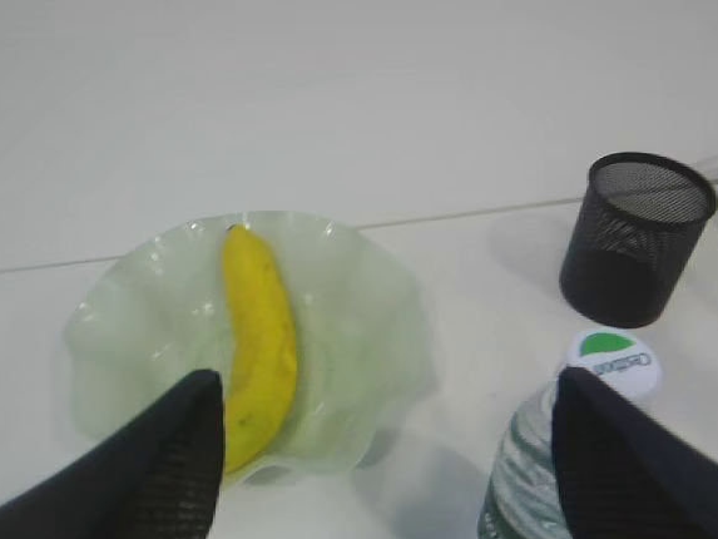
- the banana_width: 3.6 centimetres
